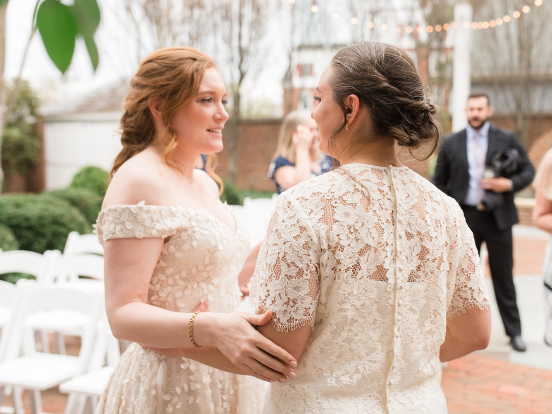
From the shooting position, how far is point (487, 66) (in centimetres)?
1649

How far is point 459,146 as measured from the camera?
530 centimetres

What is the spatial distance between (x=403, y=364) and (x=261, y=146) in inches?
624

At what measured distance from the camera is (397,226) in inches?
52.0

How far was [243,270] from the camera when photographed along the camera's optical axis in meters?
2.37

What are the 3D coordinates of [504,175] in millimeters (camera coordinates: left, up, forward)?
(-2288, 315, 5174)

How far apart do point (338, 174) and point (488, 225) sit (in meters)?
4.28

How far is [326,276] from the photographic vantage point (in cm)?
128

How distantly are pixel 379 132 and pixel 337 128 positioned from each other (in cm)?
11

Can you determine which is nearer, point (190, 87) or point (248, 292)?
point (190, 87)

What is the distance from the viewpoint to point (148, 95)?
1.92 m

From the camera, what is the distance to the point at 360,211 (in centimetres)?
129

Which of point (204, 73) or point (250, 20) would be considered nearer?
point (204, 73)

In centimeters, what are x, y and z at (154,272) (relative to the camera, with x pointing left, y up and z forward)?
(43, -23, 181)

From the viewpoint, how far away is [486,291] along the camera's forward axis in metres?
1.57

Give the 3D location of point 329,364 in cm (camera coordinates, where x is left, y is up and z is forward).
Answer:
(-14, -41, 134)

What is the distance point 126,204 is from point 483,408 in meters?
3.38

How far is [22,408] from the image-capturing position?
3971 millimetres

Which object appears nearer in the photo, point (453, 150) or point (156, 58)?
point (156, 58)

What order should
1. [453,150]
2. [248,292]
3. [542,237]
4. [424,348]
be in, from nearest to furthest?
1. [424,348]
2. [248,292]
3. [453,150]
4. [542,237]

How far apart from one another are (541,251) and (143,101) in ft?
33.3

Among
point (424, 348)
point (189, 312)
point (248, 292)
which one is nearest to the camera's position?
point (424, 348)

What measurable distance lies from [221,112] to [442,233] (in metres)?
1.01
